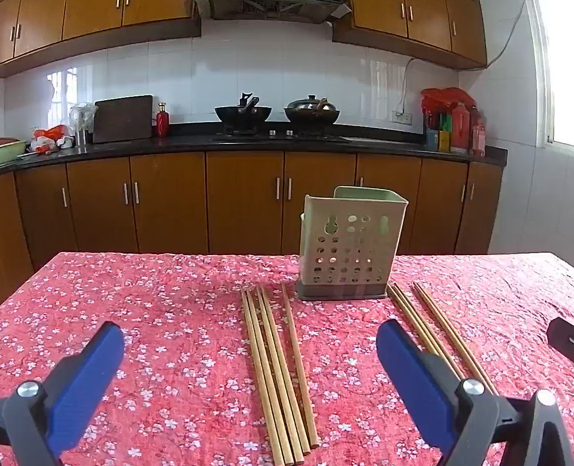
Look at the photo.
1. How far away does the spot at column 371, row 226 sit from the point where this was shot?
~15.0 in
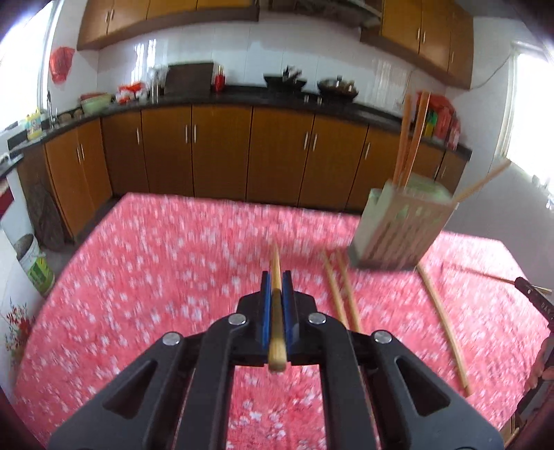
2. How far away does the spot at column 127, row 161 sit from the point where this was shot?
~49.4 in
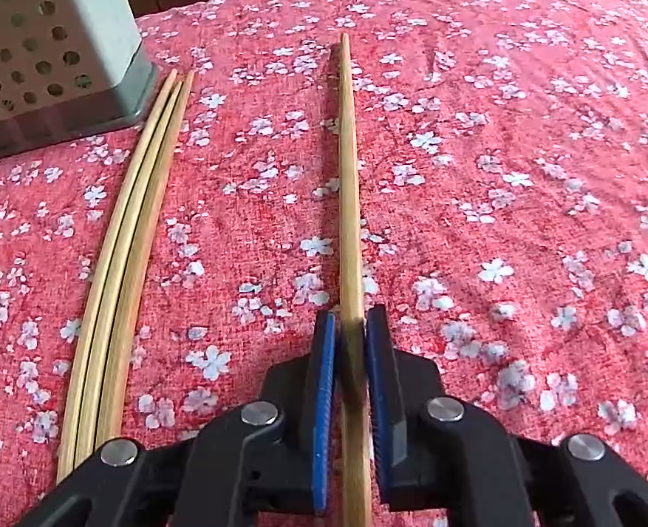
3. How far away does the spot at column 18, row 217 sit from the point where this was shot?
~7.4 in
